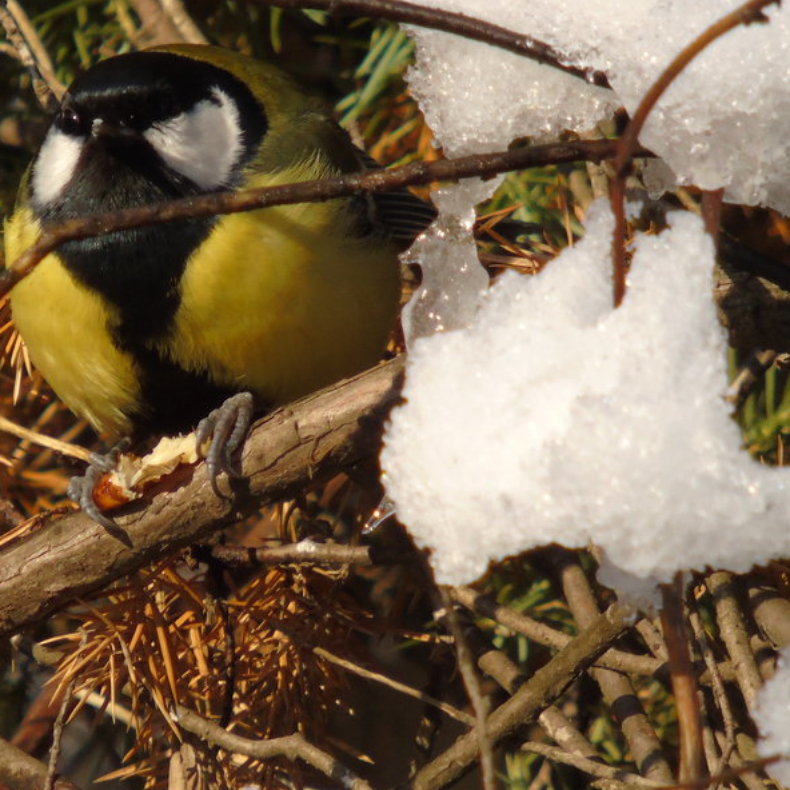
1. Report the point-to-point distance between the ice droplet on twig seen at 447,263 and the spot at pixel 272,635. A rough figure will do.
roughly 12 cm
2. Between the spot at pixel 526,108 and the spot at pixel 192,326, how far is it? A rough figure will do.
roughly 13 cm
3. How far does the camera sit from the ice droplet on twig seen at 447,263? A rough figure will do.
roughly 32 cm
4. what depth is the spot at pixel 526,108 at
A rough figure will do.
roughly 32 cm
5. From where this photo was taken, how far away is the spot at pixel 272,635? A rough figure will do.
roughly 42 cm
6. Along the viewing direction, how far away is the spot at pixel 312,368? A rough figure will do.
roughly 44 cm
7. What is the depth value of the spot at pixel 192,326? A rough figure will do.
roughly 44 cm
